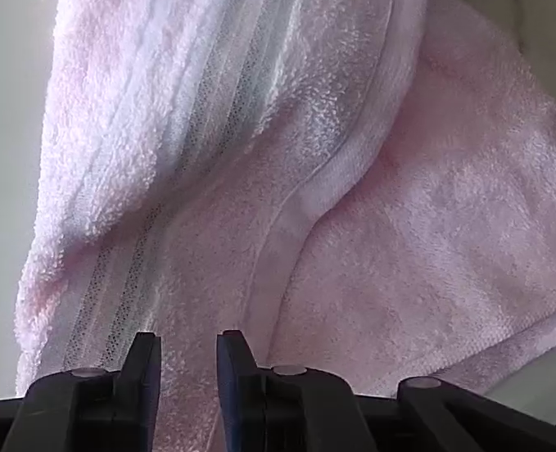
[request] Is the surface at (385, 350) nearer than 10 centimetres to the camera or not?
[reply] no
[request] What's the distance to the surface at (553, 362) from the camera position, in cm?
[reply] 22.6 centimetres
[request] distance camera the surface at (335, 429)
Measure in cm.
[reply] 8.4 centimetres
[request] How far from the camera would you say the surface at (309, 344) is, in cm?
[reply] 20.5 centimetres
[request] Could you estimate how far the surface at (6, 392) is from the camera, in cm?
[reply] 19.2 centimetres
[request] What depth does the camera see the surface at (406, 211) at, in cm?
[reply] 22.2 centimetres
